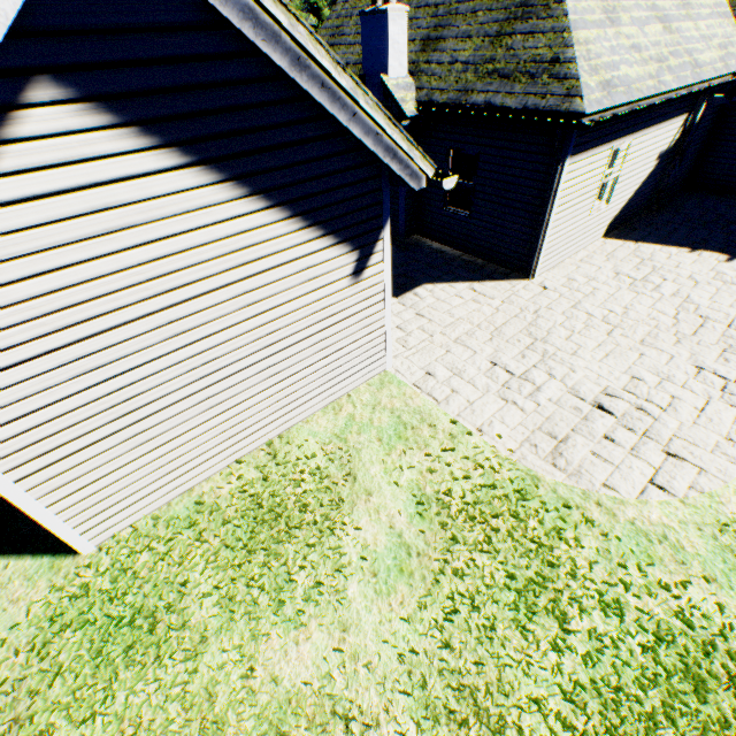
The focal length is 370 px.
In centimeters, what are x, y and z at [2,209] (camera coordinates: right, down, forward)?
(-270, -117, 272)

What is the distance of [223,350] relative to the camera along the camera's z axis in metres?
4.50

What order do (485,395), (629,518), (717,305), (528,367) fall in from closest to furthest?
(629,518)
(485,395)
(528,367)
(717,305)

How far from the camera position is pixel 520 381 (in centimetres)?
653

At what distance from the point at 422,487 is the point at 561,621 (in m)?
2.04

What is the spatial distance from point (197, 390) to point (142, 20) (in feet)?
11.2

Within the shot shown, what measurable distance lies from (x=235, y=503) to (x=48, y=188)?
12.9 feet

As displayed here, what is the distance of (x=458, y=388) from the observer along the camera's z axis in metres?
6.48

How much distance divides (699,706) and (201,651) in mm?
4730

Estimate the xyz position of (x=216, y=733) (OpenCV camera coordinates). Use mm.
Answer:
(-1372, 3312, 3338)

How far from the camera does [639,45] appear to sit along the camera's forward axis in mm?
8383

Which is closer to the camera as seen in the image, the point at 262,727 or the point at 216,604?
the point at 262,727

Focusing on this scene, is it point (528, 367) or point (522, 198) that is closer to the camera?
point (528, 367)

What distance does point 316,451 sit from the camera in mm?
5641

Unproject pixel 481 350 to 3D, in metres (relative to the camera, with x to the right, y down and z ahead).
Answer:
(2.22, -0.35, 7.23)

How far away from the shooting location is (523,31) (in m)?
7.95

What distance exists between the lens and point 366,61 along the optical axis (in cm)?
933

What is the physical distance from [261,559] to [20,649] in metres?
2.55

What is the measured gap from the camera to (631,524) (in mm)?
4566

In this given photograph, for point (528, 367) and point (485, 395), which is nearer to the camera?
point (485, 395)

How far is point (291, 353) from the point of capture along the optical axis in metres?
5.23

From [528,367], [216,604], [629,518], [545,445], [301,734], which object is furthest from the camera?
[528,367]

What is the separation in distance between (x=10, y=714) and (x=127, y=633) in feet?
3.45
